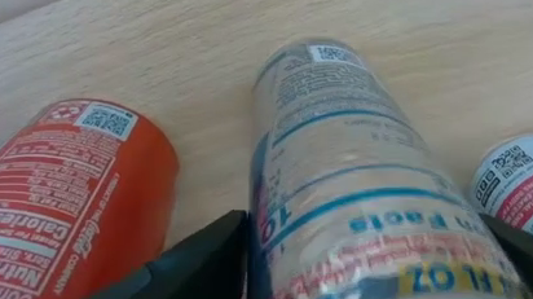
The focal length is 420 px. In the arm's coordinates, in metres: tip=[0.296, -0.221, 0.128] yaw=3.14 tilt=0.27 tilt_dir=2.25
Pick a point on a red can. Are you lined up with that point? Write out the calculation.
Red can: pixel (32, 224)
Going straight down, the gripper lands at: (310, 99)
Gap right in the image ≈ -0.080 m
Gap up in the image ≈ 0.008 m, ignoring height (the point only appears below the landing spot because of the viewpoint)
Image right, in the arm's axes = (cos(yaw), sin(yaw)) = (cos(3.14), sin(3.14)) = (-1.000, 0.002)
Image up, in the arm's axes = (-sin(yaw), cos(yaw)) = (-0.002, -1.000)
Move = gap right × image right + gap up × image up = -0.080 × (-1.000, 0.002) + 0.008 × (-0.002, -1.000) = (0.080, -0.008) m
Goal = tip + move = (0.296, -0.221) + (0.080, -0.008) = (0.376, -0.229) m
Distance to move = √(0.080² + (-0.008)²) = 0.080 m
Lined up (within 0.02 m)? 0.080 ≥ 0.02, so no
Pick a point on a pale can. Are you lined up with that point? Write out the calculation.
Pale can: pixel (375, 231)
Going straight down, the gripper lands at: (310, 99)
Gap right in the image ≈ -0.007 m, ignoring height (the point only appears right of the landing spot because of the viewpoint)
Gap up in the image ≈ 0.029 m, ignoring height (the point only appears below the landing spot because of the viewpoint)
Image right, in the arm's axes = (cos(yaw), sin(yaw)) = (cos(3.14), sin(3.14)) = (-1.000, 0.002)
Image up, in the arm's axes = (-sin(yaw), cos(yaw)) = (-0.002, -1.000)
Move = gap right × image right + gap up × image up = -0.007 × (-1.000, 0.002) + 0.029 × (-0.002, -1.000) = (0.007, -0.029) m
Goal = tip + move = (0.296, -0.221) + (0.007, -0.029) = (0.303, -0.250) m
Distance to move = √(0.007² + (-0.029)²) = 0.030 m
Lined up (within 0.02 m)? 0.030 ≥ 0.02, so no
